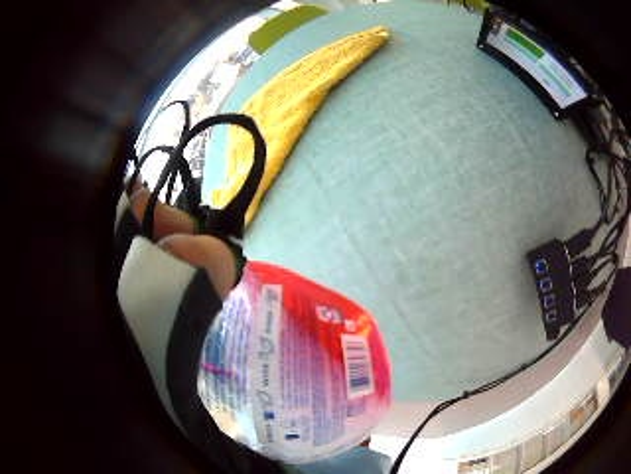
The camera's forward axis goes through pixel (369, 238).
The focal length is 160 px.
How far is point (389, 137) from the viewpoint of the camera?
0.409 feet

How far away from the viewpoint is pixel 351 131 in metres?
0.134

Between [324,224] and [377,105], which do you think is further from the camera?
[324,224]

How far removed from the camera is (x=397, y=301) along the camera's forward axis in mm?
161

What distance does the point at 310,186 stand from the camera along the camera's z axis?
0.164 meters

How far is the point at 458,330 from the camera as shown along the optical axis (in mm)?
144

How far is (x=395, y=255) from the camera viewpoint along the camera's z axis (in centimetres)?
14.9

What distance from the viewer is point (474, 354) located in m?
0.141

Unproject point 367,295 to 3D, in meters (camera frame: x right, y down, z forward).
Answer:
(-0.002, 0.062, 0.172)

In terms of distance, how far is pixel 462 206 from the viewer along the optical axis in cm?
11.8

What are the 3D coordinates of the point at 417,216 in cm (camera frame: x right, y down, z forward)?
(4.0, -1.9, 13.4)

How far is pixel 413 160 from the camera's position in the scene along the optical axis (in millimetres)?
123

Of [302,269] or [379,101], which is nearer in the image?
[379,101]

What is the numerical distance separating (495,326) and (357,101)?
284mm

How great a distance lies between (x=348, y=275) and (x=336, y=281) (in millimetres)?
20

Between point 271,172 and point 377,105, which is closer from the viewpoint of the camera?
point 377,105

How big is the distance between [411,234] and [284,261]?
175 millimetres

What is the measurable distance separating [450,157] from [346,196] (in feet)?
0.334

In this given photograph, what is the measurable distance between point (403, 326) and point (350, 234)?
0.395ft

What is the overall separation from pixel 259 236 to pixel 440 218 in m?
0.257

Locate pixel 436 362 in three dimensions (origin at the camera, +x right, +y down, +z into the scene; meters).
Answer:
(0.088, 0.163, 0.161)
